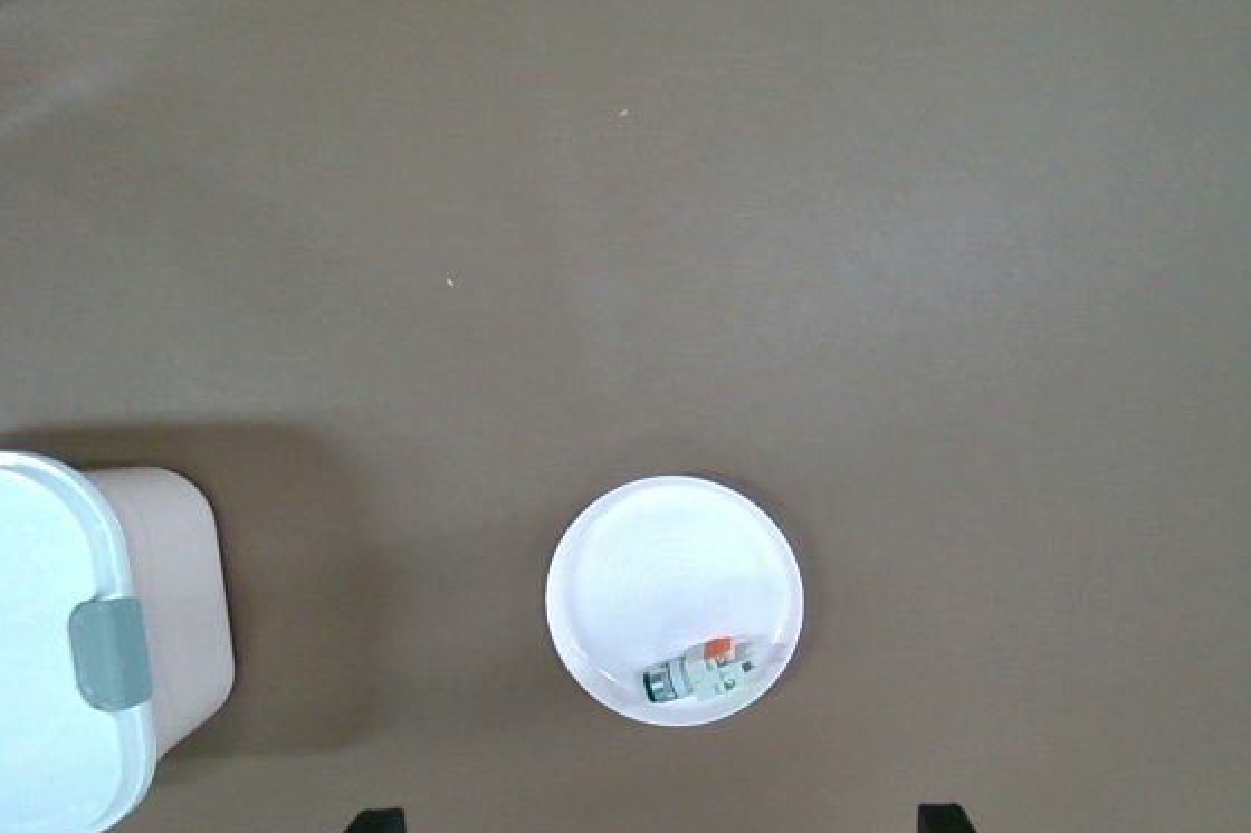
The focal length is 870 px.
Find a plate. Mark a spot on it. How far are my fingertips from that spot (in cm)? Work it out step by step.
Where the fingertips would meet: pixel (662, 820), depth ≈ 16.4 cm
Plate: pixel (673, 563), depth ≈ 62.4 cm
Ahead = object depth − fingertip depth = 62.4 − 16.4 = 46.0 cm
Right of the fingertips ≈ -2.2 cm
Down from the fingertips ≈ -1.8 cm
Total distance = √(ahead² + right² + down²) = √(46.0² + (-2.2)² + (-1.8)²) = 46.1 cm
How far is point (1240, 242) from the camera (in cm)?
57.7
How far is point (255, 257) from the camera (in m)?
0.608
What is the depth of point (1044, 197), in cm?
57.9
